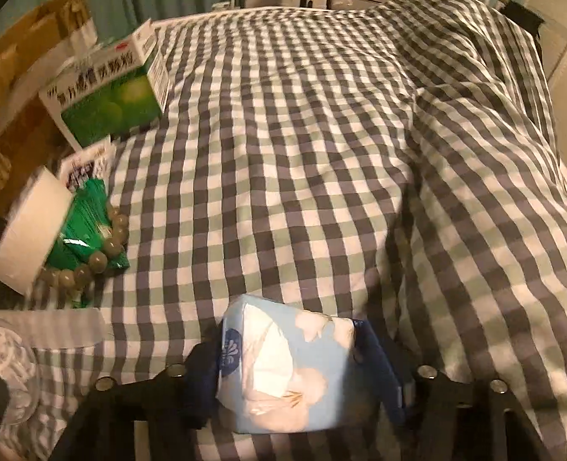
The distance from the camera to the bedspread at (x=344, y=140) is 18 centimetres.
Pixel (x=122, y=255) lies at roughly 13 centimetres from the camera.
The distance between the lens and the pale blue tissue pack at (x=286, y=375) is 8 centimetres.
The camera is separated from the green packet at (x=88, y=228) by 12 centimetres.
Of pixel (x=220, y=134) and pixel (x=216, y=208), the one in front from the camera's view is pixel (x=216, y=208).
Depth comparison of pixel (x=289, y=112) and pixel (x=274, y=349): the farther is pixel (x=289, y=112).
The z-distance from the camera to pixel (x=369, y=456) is 8 centimetres.
